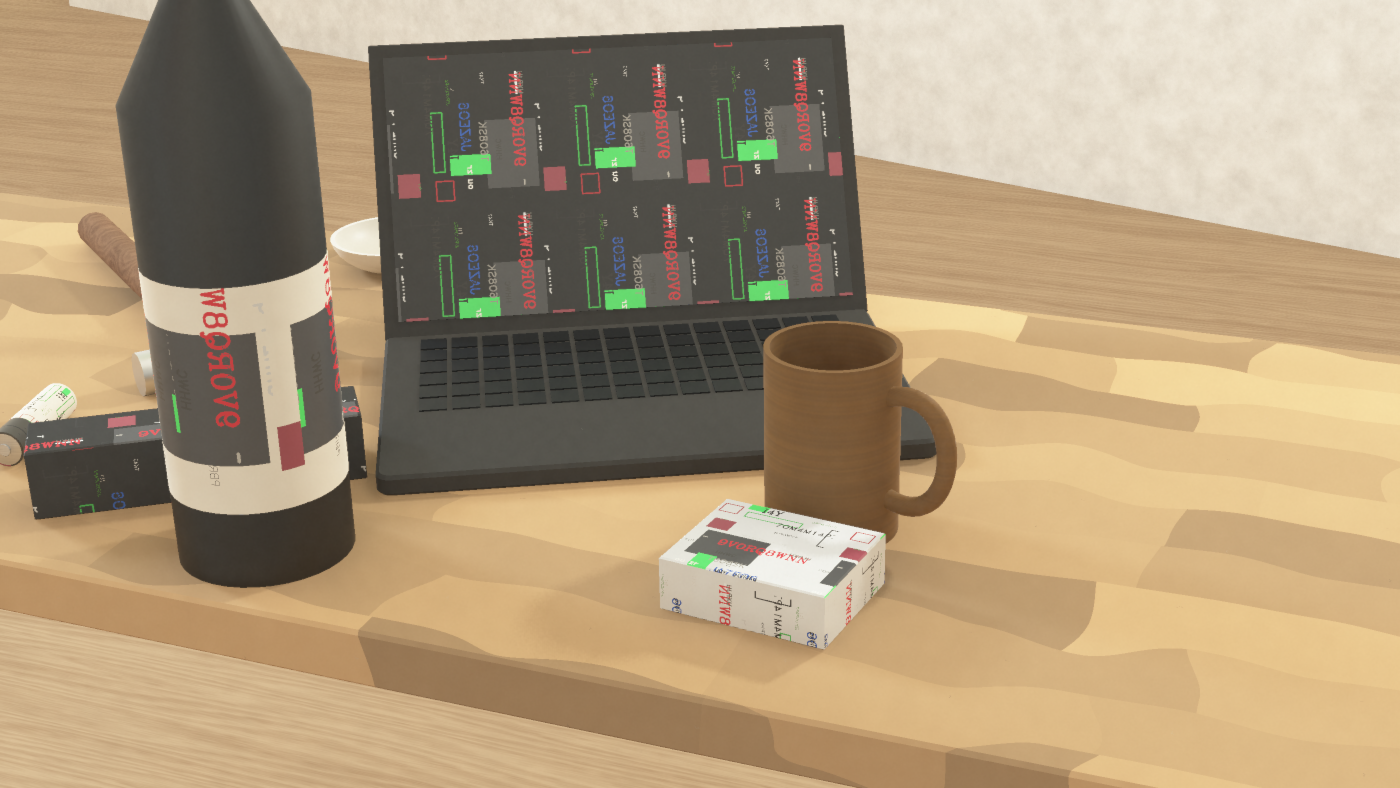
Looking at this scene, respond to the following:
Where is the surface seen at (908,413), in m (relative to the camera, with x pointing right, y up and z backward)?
(0.118, -0.011, -1.087)

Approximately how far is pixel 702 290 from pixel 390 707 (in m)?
1.179

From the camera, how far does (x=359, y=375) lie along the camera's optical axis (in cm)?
118.4

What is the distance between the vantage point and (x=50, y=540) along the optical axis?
3.244ft

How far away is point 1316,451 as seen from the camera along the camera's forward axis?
106.0 cm

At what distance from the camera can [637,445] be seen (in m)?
1.054

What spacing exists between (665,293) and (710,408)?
5.94 inches

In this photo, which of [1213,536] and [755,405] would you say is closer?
[1213,536]

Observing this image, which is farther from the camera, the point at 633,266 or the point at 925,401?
the point at 633,266

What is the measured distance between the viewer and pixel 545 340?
119.7 cm

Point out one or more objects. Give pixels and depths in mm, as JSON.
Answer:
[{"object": "box", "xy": [773, 572], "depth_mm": 885}, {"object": "laptop", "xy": [605, 249], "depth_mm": 1227}]

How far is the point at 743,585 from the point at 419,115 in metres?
0.475

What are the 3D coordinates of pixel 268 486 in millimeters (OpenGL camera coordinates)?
(-206, -44, -920)

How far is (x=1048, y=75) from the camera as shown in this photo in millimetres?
3974

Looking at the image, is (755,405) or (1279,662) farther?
(755,405)

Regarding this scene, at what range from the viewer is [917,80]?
4.174 m

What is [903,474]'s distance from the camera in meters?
1.042

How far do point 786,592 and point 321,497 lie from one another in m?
0.237
